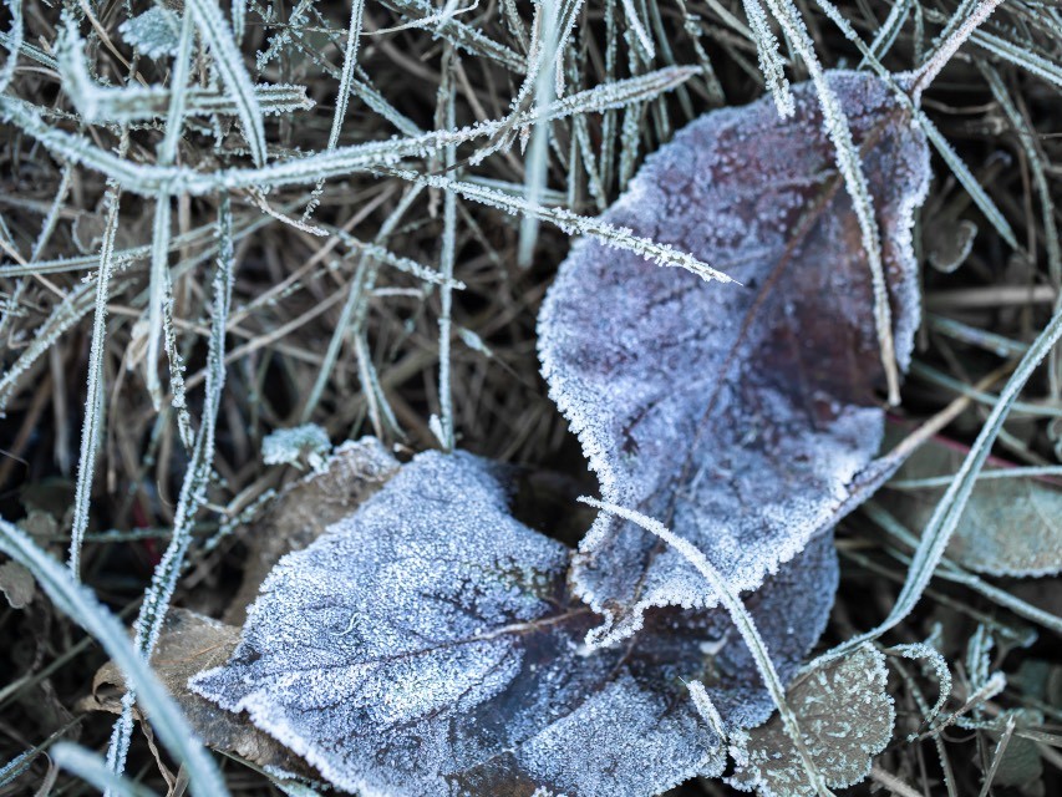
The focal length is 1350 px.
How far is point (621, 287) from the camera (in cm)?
19.5
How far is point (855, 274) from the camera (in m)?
0.199
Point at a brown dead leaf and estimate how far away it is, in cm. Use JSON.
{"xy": [204, 716], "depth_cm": 17.1}
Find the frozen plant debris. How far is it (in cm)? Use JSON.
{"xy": [733, 355], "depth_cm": 20.2}
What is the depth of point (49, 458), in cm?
22.5
